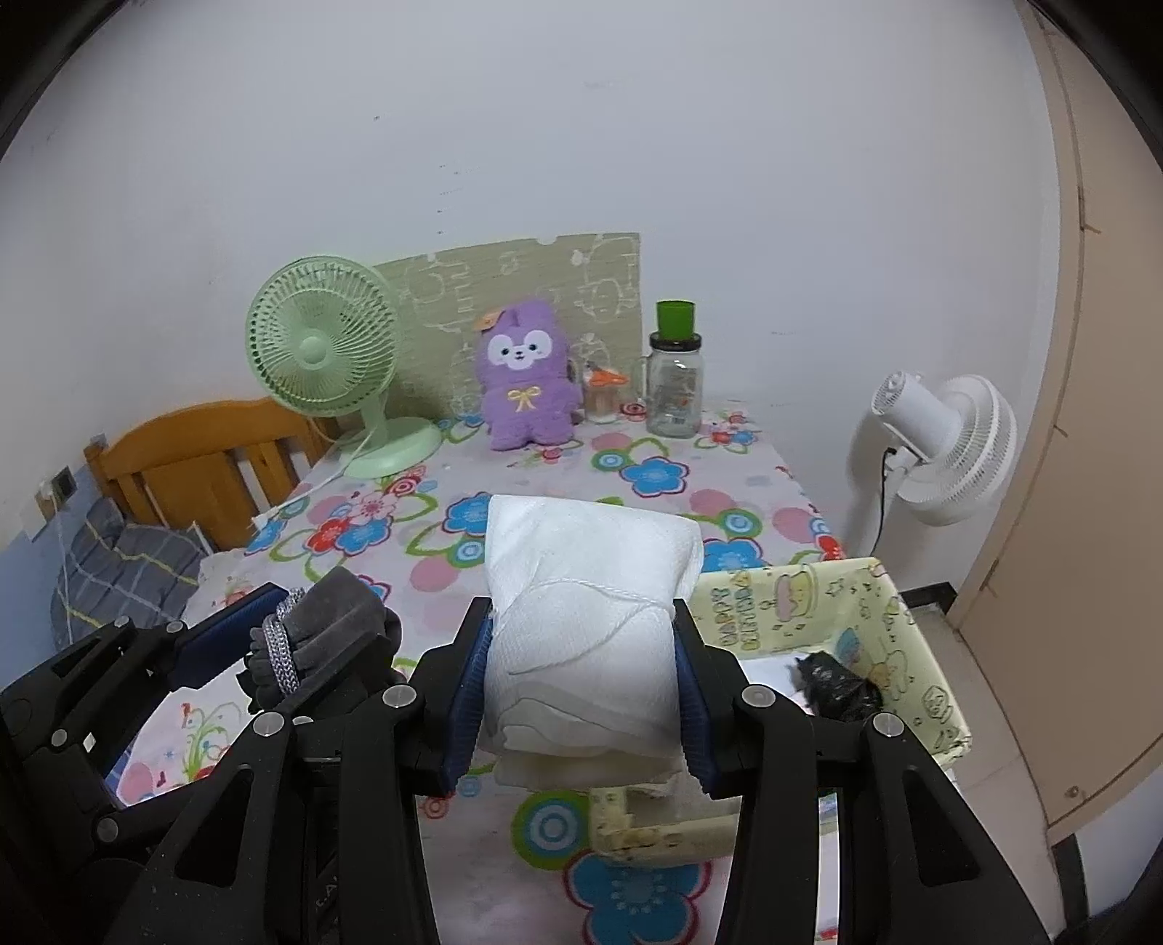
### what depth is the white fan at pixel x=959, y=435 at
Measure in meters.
Close to 0.537 meters.

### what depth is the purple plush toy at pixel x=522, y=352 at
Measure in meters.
Close to 0.600 meters.

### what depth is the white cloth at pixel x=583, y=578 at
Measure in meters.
Close to 0.109 meters.

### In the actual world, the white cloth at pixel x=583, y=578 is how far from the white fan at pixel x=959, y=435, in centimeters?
Just about 77.1 centimeters.

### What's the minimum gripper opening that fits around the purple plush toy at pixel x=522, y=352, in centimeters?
12.3 centimeters or so.

